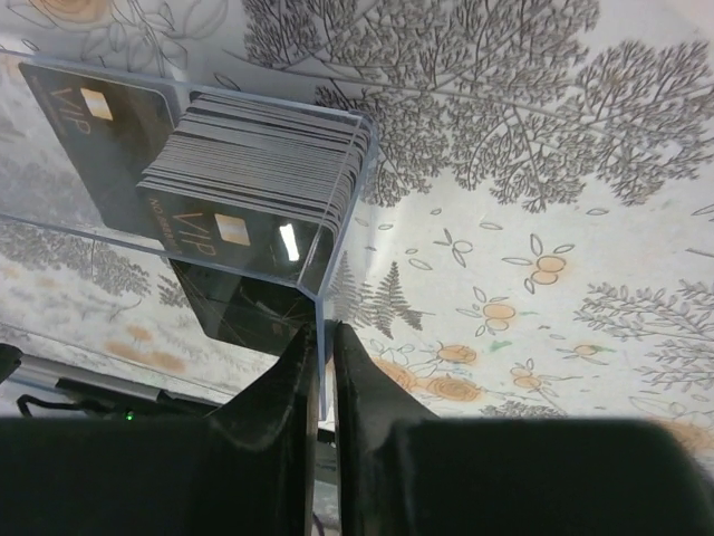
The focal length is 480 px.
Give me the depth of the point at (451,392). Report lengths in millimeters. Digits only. 277
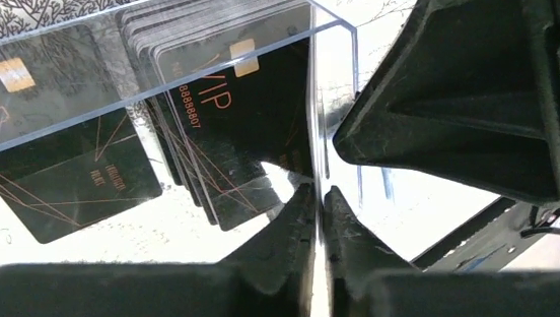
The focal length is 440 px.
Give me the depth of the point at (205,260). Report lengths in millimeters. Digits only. 259
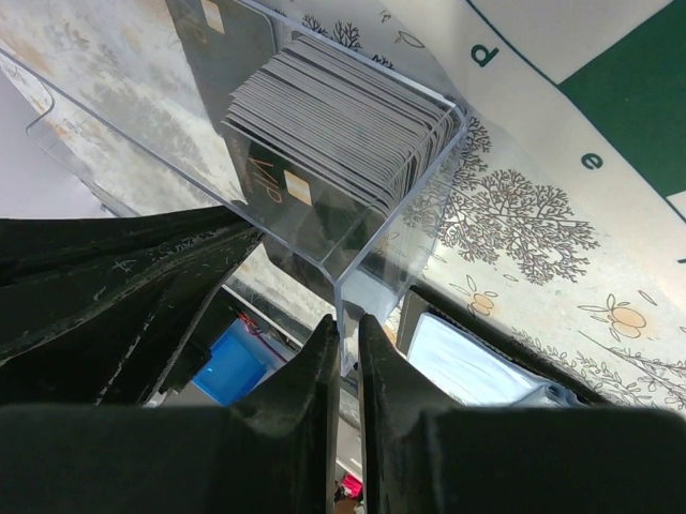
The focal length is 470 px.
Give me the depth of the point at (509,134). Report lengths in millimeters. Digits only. 122
